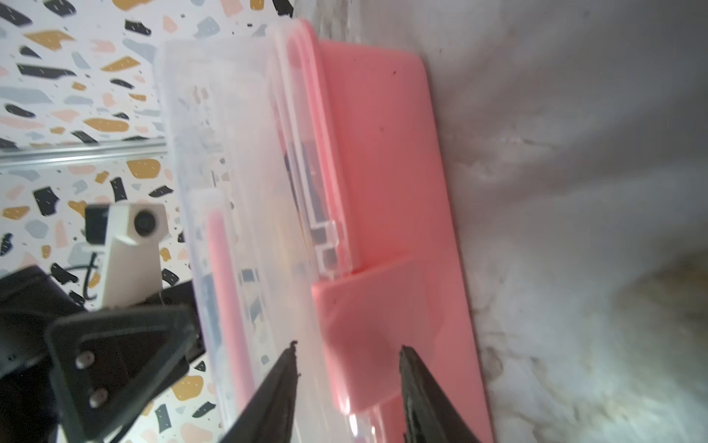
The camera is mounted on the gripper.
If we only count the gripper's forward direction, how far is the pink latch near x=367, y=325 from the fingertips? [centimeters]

1.1 centimeters along the approach axis.

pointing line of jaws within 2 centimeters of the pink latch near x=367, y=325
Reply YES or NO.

YES

